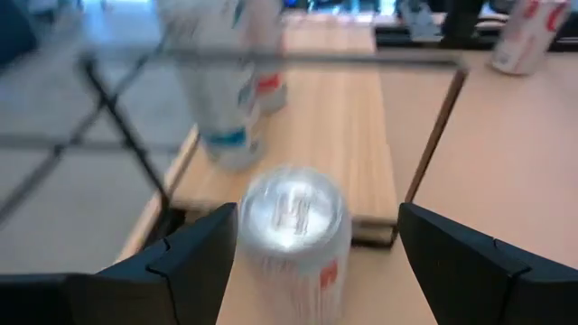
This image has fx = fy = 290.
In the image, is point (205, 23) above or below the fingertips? above
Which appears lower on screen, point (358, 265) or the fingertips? point (358, 265)
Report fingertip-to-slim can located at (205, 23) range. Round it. 16 centimeters
